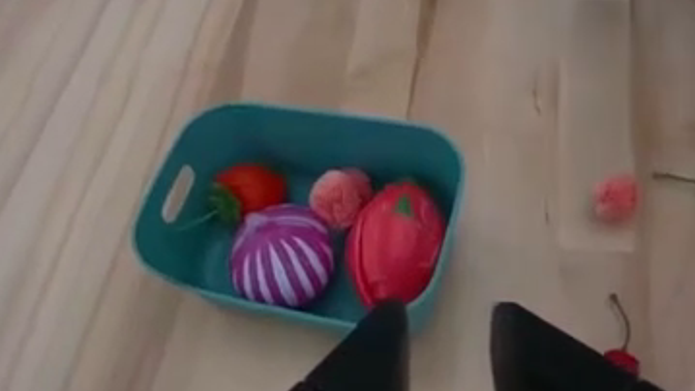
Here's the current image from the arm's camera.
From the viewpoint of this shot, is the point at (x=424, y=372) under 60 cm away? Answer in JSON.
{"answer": true}
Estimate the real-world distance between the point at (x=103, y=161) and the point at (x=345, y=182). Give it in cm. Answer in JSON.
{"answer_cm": 18.5}
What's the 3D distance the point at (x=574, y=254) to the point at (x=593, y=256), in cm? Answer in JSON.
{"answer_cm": 1.0}
